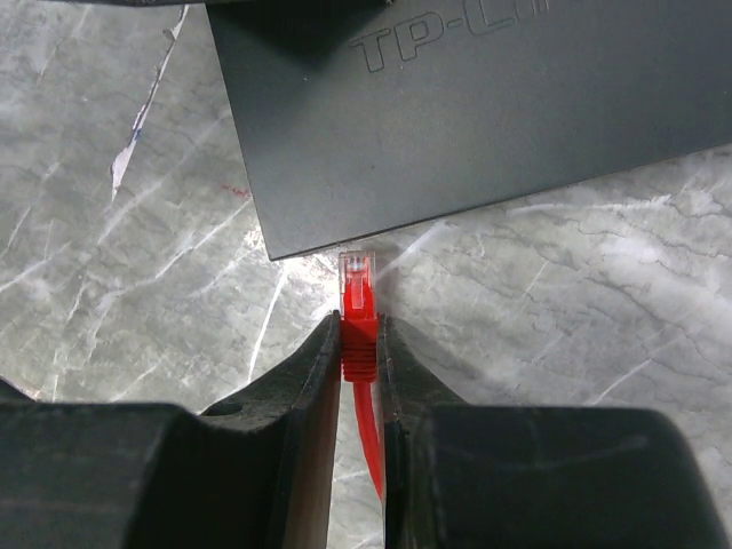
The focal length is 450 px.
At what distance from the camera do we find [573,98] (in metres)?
0.117

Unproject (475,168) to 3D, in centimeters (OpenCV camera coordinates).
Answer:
(2.8, -2.9, 12.5)

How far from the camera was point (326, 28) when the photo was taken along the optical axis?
12.7cm

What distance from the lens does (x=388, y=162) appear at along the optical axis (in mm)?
129

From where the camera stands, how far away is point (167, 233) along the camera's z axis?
17.5 cm

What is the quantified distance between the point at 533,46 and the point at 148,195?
0.146 metres

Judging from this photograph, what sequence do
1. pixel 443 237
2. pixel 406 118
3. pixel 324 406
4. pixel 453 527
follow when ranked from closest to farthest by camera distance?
pixel 453 527, pixel 324 406, pixel 406 118, pixel 443 237

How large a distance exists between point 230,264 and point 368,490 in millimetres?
99

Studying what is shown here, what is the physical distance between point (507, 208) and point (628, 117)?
0.042 meters

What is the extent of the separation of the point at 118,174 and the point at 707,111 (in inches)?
7.78

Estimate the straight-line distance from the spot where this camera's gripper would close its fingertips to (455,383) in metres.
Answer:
0.039

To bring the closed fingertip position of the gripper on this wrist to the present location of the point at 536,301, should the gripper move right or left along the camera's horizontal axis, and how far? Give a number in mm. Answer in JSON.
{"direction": "right", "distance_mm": 58}

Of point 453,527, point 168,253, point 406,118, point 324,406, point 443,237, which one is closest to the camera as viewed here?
point 453,527

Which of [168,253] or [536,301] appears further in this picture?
[168,253]

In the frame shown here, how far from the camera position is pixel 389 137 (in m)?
0.128

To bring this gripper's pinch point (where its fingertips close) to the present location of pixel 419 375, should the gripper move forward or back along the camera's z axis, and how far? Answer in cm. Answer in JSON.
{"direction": "back", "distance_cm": 5.6}

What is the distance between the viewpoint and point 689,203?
0.133 metres

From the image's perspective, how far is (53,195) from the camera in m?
0.186

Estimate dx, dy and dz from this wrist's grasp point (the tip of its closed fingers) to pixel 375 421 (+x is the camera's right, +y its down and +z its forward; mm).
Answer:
(6, 33, 7)

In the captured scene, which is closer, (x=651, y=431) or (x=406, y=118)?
(x=651, y=431)

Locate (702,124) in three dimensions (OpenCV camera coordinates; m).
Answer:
(0.084, -0.038, 0.114)

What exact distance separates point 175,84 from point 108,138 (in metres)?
0.037

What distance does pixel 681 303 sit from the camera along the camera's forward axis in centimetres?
13.6

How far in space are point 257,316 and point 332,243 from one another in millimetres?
52

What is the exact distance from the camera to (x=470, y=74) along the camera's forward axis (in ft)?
0.397

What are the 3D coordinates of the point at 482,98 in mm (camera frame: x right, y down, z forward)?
(29, -47, 122)

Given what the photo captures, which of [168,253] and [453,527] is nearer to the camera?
[453,527]
